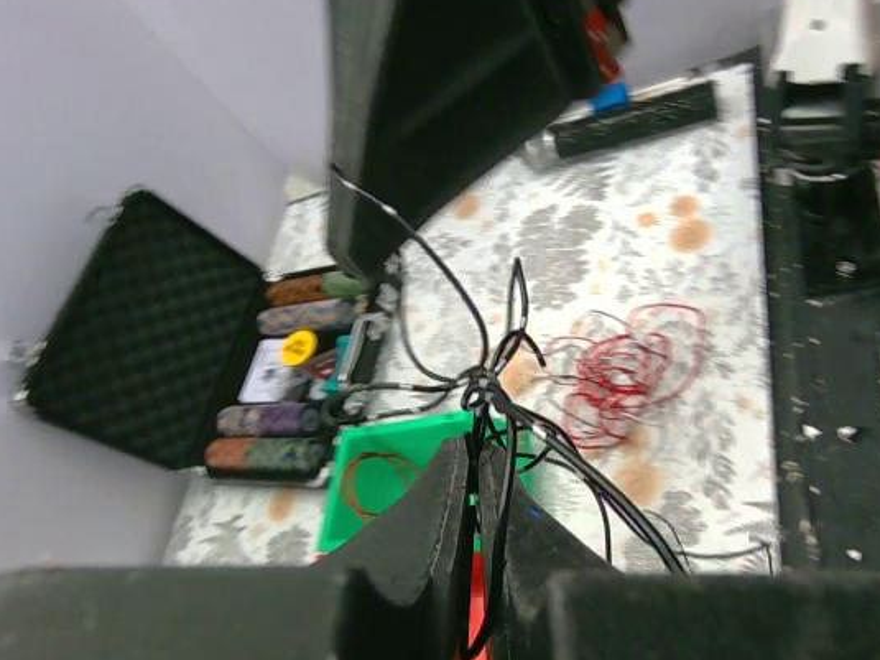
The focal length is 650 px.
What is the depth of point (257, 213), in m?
1.013
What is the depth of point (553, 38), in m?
0.174
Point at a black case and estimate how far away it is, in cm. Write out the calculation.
Pixel: (148, 349)
Endpoints: (102, 442), (207, 232)
Size in the image = √((207 − 102)² + (442 − 232)²) = 235 px
Physical size ≈ 29.6 cm
Distance = focal length × physical size ÷ size in the image = 650 × 29.6 ÷ 235 = 81.9 cm
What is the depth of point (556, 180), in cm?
77.0
